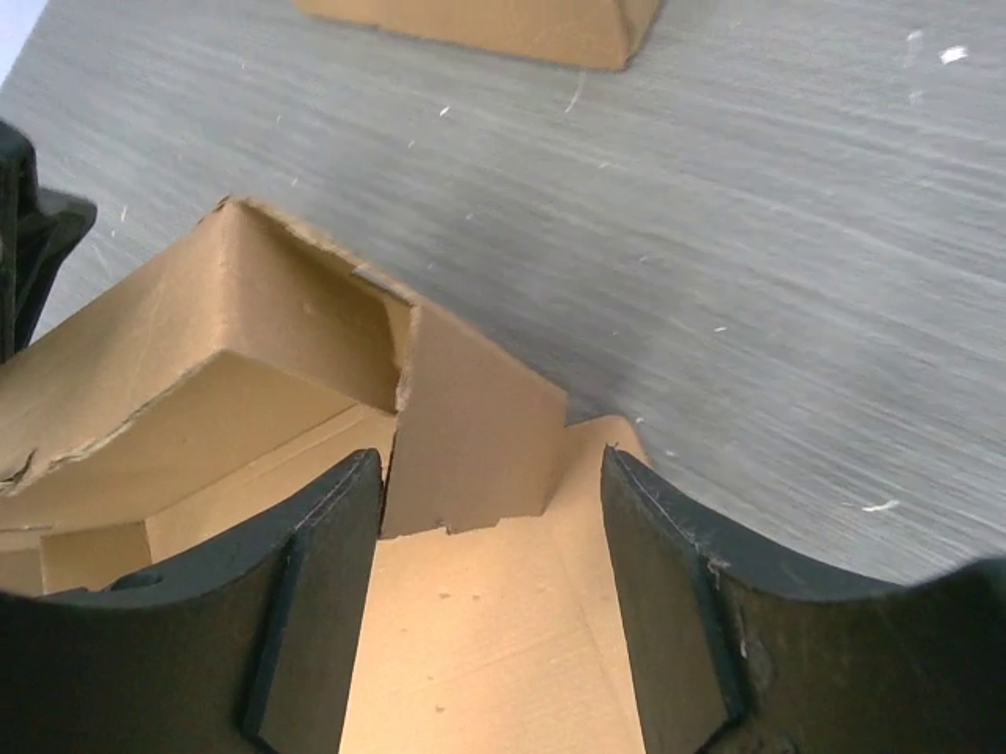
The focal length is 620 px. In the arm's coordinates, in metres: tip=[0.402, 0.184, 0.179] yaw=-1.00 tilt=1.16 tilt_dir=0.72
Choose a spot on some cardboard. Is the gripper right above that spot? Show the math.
Cardboard: pixel (574, 32)
Going straight down, the gripper lands at: (600, 504)
Offset right in the image ~ 0.004 m
Offset up in the image ~ 0.245 m
Image right, in the arm's axes = (cos(yaw), sin(yaw)) = (cos(-1.00), sin(-1.00)) = (0.540, -0.841)
Image up, in the arm's axes = (-sin(yaw), cos(yaw)) = (0.841, 0.540)
Move = offset right * image right + offset up * image up = 0.004 * (0.540, -0.841) + 0.245 * (0.841, 0.540) = (0.208, 0.129) m
Goal = tip + move = (0.402, 0.184) + (0.208, 0.129) = (0.610, 0.313) m
Distance to move = sqrt(0.208**2 + 0.129**2) = 0.245 m
Lined up (within 0.02 m)? 0.245 >= 0.02, so no
